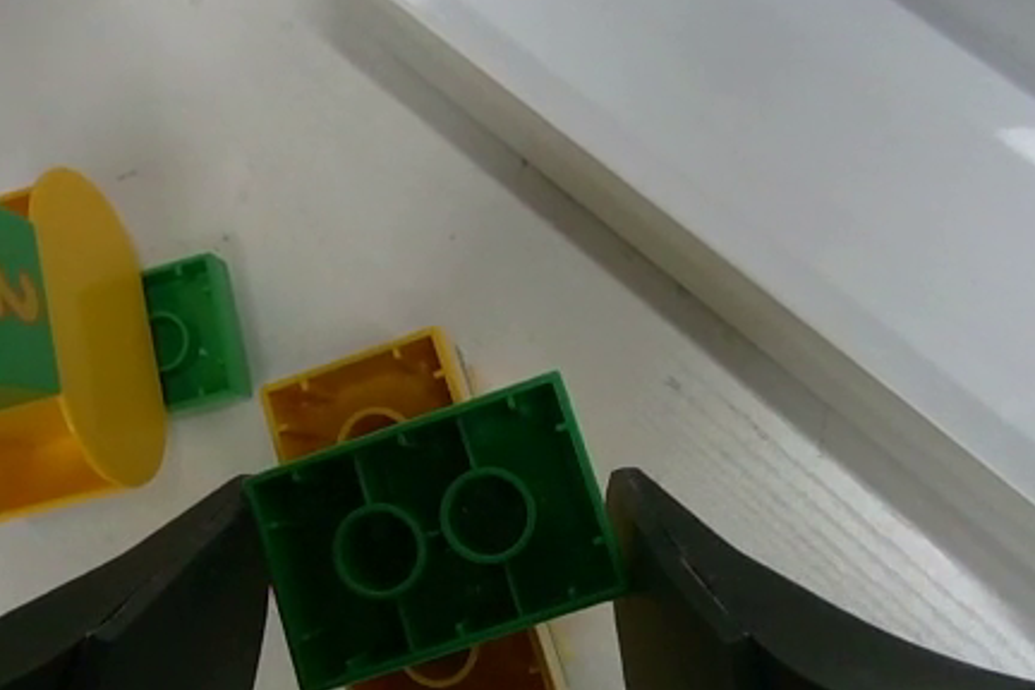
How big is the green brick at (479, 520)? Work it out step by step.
True span ≈ 4.6 cm
Endpoints: (275, 587), (596, 482)
Span in pixels = sqrt((596 - 275)^2 + (587 - 482)^2) = 338 px
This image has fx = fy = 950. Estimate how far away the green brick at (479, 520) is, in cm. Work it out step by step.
Distance from the camera = focal length * true span / span in pixels = 950 * 4.6 / 338 = 12.9 cm
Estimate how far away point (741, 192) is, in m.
0.195
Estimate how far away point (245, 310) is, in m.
0.210
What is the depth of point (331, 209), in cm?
21.0
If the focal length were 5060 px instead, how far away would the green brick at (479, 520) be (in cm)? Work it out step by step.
Distance from the camera = focal length * true span / span in pixels = 5060 * 4.6 / 338 = 68.9 cm
